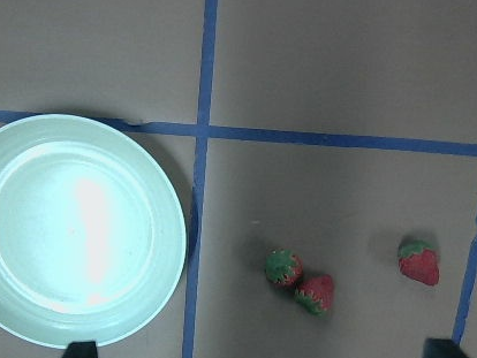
the strawberry at 416,256 width estimate - 3cm.
